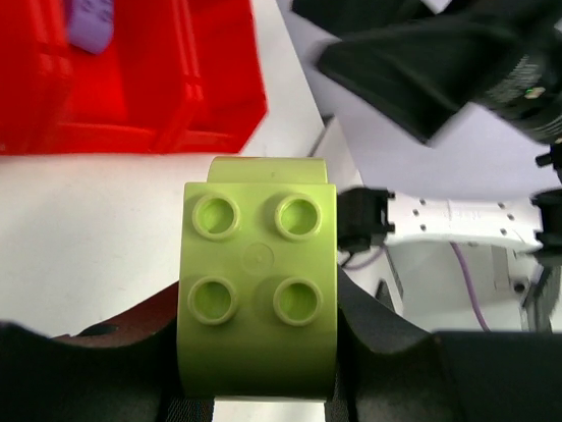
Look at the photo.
Prompt: What is the distance between the camera and point (199, 360)?
Response: Around 8.3 centimeters.

Prompt: How far is point (263, 358) from me, looking through this camera?
Response: Around 8.3 centimeters.

Prompt: Need depth of point (37, 49) from the camera.
Response: Around 22.9 centimeters.

